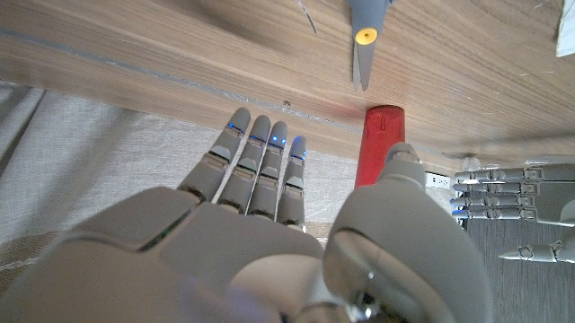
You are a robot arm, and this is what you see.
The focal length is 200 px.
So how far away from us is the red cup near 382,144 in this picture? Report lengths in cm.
29.2
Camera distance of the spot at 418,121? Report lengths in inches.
13.4
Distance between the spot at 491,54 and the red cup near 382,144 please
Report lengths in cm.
13.6
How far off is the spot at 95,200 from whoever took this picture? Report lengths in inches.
18.1
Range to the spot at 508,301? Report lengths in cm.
134.1
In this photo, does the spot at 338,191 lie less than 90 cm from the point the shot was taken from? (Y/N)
Y
